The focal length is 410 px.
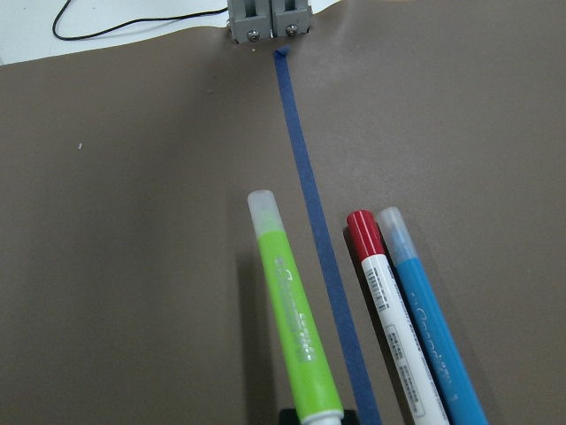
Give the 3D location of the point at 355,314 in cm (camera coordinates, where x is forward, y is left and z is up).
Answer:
(23.4, -4.2, -6.0)

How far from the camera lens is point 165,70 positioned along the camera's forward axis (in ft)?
1.130

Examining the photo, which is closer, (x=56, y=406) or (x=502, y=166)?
(x=56, y=406)

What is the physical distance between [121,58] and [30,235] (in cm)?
17.3

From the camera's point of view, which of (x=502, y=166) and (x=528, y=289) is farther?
(x=502, y=166)

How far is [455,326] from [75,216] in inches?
9.88

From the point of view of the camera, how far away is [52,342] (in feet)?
0.774

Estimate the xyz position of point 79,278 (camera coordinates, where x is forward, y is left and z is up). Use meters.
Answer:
(0.255, 0.128, -0.042)

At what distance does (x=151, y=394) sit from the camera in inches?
8.62

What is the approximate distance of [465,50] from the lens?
0.341 m

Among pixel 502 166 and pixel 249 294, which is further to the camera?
pixel 502 166

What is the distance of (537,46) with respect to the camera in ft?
1.113

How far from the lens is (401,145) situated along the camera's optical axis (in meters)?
0.294

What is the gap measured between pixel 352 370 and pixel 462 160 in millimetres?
163

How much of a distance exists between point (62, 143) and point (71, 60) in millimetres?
95

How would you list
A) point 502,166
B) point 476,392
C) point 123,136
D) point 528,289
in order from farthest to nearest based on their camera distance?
point 123,136, point 502,166, point 528,289, point 476,392

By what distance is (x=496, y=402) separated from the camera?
0.685ft

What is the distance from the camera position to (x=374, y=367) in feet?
0.721

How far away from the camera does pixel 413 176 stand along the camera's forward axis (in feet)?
0.919

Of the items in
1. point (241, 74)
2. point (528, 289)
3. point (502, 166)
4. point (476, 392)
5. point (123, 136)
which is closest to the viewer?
point (476, 392)

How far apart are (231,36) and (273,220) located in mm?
214

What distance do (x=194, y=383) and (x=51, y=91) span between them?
0.269 meters

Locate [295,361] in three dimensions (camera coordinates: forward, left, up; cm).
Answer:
(15.9, -0.5, -5.9)
